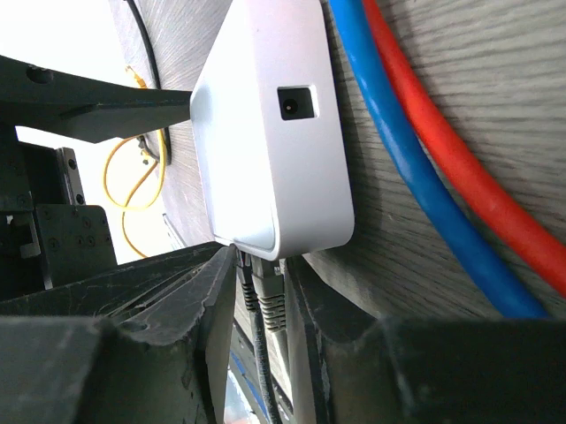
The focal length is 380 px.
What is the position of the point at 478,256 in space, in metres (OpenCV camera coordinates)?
(0.037, 0.009, 0.074)

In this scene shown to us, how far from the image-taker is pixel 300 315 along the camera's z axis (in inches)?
3.25

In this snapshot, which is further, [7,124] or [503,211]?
[7,124]

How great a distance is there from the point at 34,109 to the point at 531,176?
0.17 metres

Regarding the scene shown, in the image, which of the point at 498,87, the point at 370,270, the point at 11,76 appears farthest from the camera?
the point at 11,76

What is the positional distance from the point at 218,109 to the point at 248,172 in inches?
1.25

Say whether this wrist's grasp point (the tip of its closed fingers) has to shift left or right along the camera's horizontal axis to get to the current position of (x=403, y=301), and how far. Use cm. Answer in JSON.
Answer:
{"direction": "right", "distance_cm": 4.3}

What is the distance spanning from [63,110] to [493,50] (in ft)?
0.53

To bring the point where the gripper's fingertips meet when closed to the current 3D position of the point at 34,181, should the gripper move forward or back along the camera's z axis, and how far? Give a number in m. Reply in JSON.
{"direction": "forward", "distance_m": 0.038}

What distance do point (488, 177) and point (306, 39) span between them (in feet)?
0.19

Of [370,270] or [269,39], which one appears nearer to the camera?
[269,39]

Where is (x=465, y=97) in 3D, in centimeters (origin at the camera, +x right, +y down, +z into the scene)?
(3.4, -2.1, 7.3)

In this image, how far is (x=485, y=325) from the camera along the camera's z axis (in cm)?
3.4

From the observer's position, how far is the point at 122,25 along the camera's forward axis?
0.54 m

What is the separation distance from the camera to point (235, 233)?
0.14m

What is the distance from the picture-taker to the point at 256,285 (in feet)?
0.48

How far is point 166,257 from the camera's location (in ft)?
0.55

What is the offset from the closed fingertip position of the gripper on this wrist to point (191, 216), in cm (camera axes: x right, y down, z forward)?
(-10.0, -1.2, 30.2)

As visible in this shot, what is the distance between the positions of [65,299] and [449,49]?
146mm

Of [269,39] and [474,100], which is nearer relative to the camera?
[474,100]

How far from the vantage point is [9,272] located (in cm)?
15.1

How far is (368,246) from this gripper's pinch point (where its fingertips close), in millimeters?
48

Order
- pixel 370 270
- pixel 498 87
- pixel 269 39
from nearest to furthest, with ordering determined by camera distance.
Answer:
1. pixel 498 87
2. pixel 269 39
3. pixel 370 270

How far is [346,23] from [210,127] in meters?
0.08

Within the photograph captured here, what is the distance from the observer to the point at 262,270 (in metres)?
0.14

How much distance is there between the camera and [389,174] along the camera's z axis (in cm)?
9.9

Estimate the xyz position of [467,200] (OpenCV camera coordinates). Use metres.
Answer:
(0.034, -0.002, 0.073)
